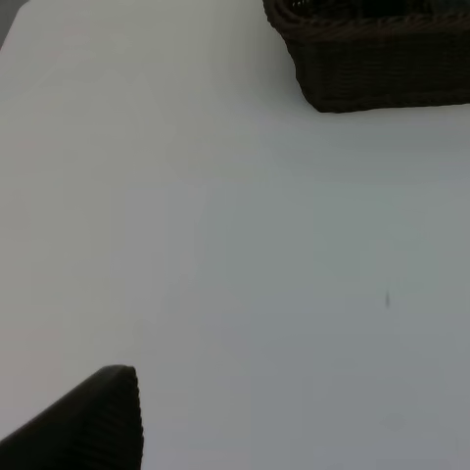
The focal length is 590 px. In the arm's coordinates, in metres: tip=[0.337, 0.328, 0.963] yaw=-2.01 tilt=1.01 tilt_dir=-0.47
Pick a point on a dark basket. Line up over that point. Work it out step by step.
Dark basket: at (414, 59)
Going straight down, the gripper lands: below the picture
Gap right in the picture ~ 0.085 m
Gap up in the picture ~ 0.335 m
Picture right, in the arm's axes = (cos(yaw), sin(yaw)) = (cos(-2.01), sin(-2.01)) = (-0.425, -0.905)
Picture up, in the arm's axes = (-sin(yaw), cos(yaw)) = (0.905, -0.425)
Move = gap right * picture right + gap up * picture up = 0.085 * (-0.425, -0.905) + 0.335 * (0.905, -0.425) = (0.267, -0.219) m
New position = tip + move = (0.337, 0.328) + (0.267, -0.219) = (0.604, 0.109) m
Distance to move = sqrt(0.267**2 + (-0.219)**2) = 0.345 m
Lined up before the move (within 0.02 m)? 0.345 >= 0.02, so no
